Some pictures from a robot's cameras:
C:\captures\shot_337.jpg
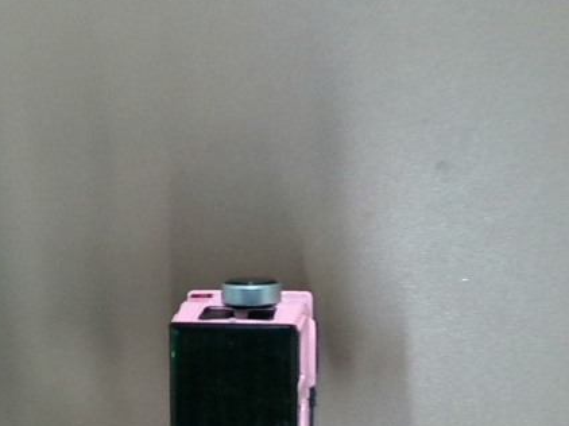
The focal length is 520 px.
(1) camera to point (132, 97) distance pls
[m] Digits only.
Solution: 0.218
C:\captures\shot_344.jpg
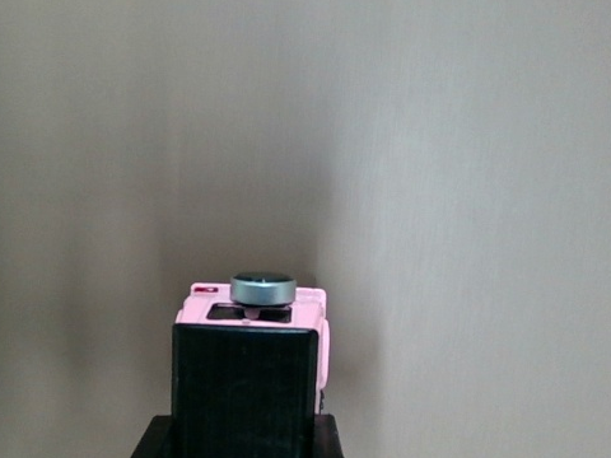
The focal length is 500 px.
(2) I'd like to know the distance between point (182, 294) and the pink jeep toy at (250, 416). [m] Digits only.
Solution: 0.065
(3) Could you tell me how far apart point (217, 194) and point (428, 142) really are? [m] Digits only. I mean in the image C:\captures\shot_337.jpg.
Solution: 0.086
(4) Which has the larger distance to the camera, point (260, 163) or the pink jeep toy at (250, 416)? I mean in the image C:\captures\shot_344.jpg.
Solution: point (260, 163)
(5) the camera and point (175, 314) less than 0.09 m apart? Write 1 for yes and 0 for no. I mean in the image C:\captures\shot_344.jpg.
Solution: 0
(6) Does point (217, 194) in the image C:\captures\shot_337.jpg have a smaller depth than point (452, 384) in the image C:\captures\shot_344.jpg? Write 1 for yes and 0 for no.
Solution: 0
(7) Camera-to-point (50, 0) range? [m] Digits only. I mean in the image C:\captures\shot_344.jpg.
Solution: 0.180
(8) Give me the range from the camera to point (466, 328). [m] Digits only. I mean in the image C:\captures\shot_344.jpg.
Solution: 0.185
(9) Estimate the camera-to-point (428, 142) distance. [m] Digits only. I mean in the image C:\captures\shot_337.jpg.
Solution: 0.209
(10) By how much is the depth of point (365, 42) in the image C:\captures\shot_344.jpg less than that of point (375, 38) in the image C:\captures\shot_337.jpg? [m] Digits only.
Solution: 0.030
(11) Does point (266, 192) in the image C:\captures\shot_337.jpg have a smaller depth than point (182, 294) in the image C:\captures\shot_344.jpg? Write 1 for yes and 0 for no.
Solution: 0
